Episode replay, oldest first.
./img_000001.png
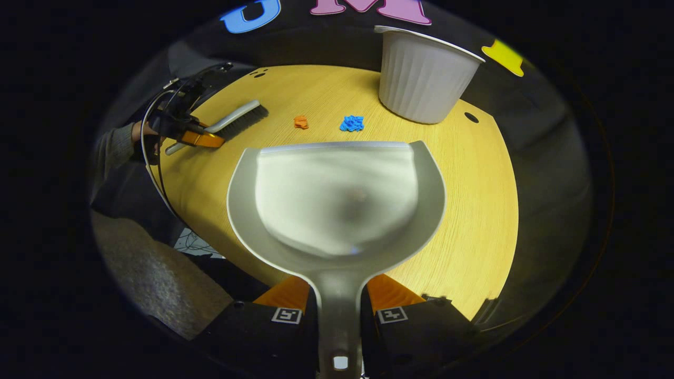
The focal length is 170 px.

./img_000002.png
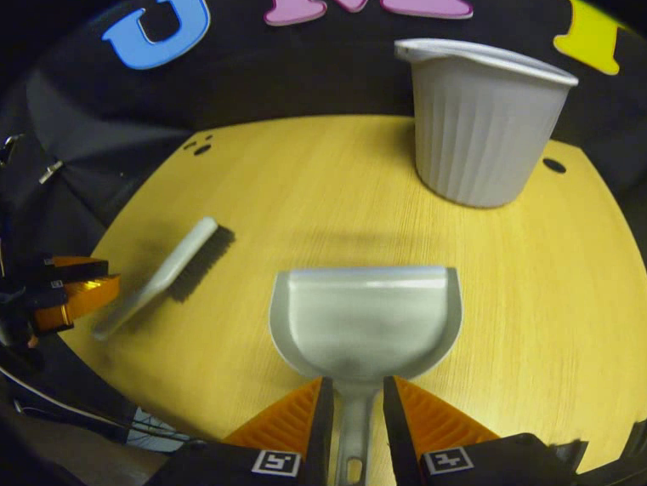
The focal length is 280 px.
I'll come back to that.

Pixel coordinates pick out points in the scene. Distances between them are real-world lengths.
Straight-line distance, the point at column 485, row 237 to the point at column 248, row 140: fifty-six centimetres.
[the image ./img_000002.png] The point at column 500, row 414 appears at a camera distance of seventeen centimetres.
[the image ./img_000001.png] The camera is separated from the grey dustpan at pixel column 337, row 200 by seventeen centimetres.
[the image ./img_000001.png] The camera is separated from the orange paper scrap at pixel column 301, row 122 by thirty-one centimetres.
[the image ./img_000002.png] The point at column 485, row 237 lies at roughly thirty centimetres from the camera.
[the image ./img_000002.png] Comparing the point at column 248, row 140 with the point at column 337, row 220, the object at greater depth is the point at column 248, row 140.
